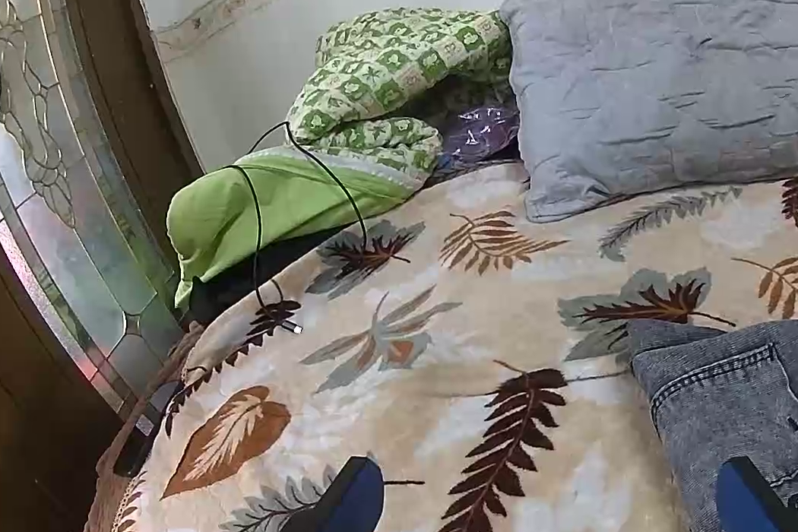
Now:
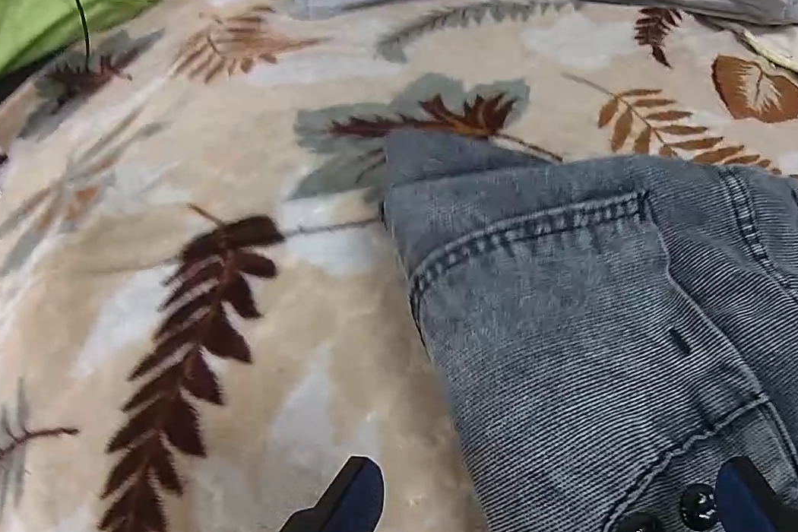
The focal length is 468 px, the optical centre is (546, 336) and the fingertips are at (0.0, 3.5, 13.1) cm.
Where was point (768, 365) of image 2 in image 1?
out of view
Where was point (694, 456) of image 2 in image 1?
[797, 480]
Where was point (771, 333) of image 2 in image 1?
out of view
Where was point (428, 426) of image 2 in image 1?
[659, 482]
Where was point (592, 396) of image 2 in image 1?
[742, 451]
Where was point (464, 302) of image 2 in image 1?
[679, 409]
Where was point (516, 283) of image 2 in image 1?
[704, 399]
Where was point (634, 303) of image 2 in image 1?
[769, 406]
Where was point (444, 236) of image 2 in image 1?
[667, 378]
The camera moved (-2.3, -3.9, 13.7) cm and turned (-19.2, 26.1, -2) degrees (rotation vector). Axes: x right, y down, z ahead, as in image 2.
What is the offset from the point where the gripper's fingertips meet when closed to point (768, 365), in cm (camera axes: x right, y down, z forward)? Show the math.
Same point in image 1: out of view, so can't triangulate
Estimated depth ≈ 14.3 cm
Right of the camera ≈ 7.4 cm
Down from the camera ≈ 1.0 cm
Offset = (right, down, depth) - fingertips = (7.4, 1.0, 14.3) - (0.0, 3.5, 13.1) = (7.4, -2.5, 1.2) cm
Between the fingers? no
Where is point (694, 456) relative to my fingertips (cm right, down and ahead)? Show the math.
Same point in image 1: (797, 480)
Lens distortion: too large to triangulate
Estimated depth ≈ 13.1 cm
Right of the camera ≈ 4.4 cm
Down from the camera ≈ 3.6 cm
Offset = (right, down, depth) - fingertips = (4.4, 3.6, 13.1) - (0.0, 3.5, 13.1) = (4.4, 0.1, 0.0) cm
Between the fingers? maybe
